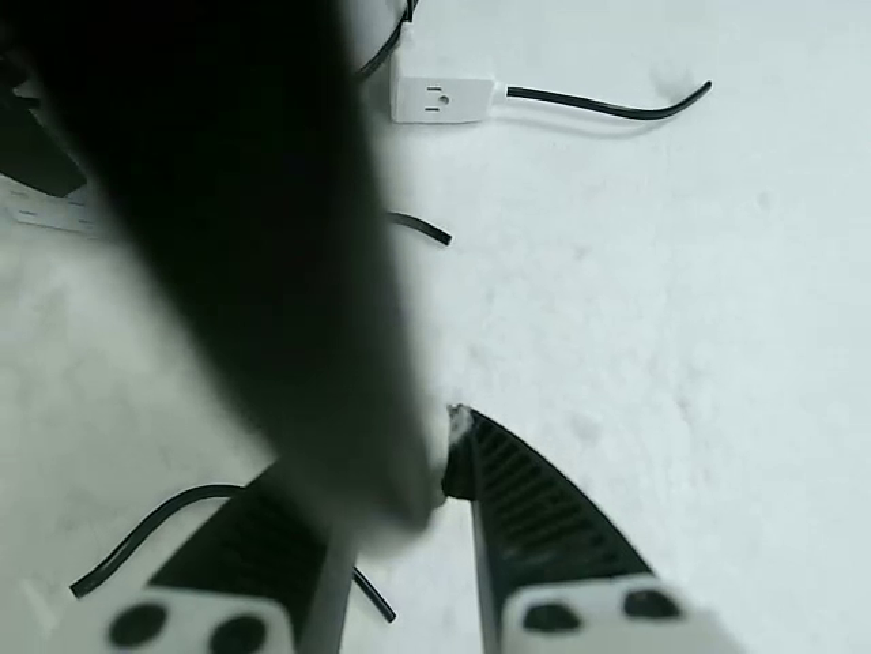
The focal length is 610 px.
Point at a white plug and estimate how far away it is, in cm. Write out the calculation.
Position in the image: (437, 87)
Endpoints: (390, 66), (482, 119)
Size in pixels = √((482 - 390)² + (119 - 66)²) = 106 px
Physical size ≈ 5.0 cm
Depth = focal length · physical size / size in pixels = 610 · 5.0 / 106 = 28.8 cm
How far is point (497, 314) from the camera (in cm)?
26.4
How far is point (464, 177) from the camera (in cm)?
29.2
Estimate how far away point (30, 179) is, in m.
0.220
